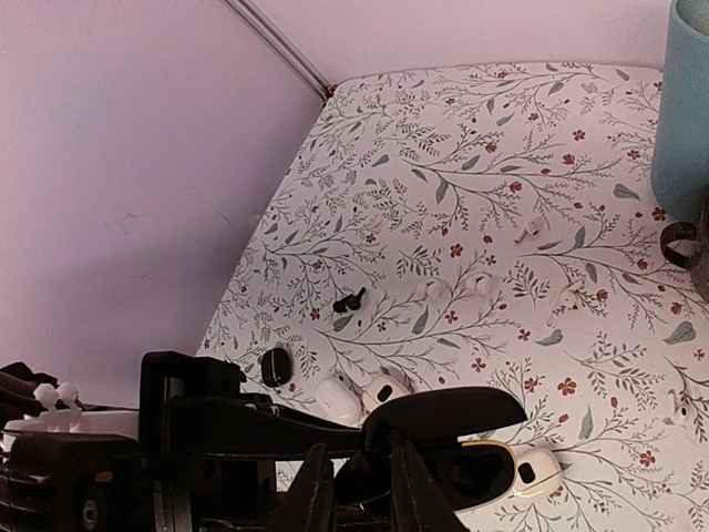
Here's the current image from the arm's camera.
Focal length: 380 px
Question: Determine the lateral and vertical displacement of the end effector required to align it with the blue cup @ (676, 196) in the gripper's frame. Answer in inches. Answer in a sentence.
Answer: It's 11.6 in to the right and 1.3 in up in the gripper's frame.

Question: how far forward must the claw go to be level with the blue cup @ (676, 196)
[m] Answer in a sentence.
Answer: In the gripper's forward direction, the gap from the tips to the blue cup @ (676, 196) measures 0.195 m.

